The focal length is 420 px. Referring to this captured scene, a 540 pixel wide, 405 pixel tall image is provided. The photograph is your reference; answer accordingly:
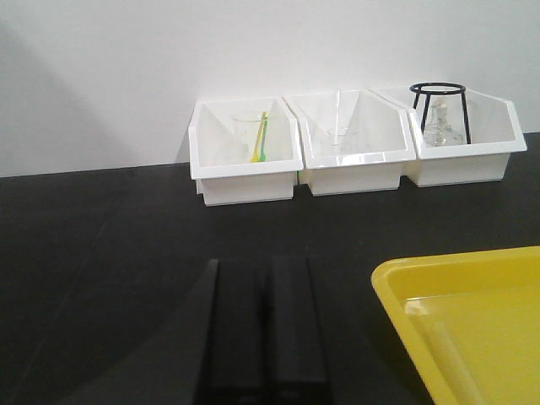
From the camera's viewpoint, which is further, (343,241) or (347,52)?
(347,52)

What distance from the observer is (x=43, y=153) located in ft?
2.495

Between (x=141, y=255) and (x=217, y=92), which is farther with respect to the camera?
(x=217, y=92)

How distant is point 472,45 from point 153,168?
24.47 inches

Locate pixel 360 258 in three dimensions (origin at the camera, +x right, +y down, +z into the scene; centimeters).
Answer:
(11.0, 8.2, 45.8)

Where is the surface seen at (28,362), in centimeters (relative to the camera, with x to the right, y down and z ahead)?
(-19.2, 14.7, 34.7)

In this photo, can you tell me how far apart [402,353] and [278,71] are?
0.539 m

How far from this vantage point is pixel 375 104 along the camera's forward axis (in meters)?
0.696

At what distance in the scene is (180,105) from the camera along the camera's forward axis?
750 millimetres

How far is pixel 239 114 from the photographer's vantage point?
29.68 inches

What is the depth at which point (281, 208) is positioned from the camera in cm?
58.3

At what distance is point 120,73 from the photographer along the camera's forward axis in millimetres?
720

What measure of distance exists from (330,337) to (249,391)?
1.9 cm

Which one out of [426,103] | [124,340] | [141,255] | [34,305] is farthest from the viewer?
[426,103]

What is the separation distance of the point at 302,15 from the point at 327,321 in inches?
27.66

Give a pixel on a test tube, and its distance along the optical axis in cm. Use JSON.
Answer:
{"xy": [337, 114], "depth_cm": 77.2}

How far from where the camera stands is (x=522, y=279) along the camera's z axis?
1.287ft

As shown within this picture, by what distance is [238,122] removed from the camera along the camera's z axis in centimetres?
75.7

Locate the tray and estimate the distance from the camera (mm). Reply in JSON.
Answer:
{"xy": [472, 330], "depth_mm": 350}
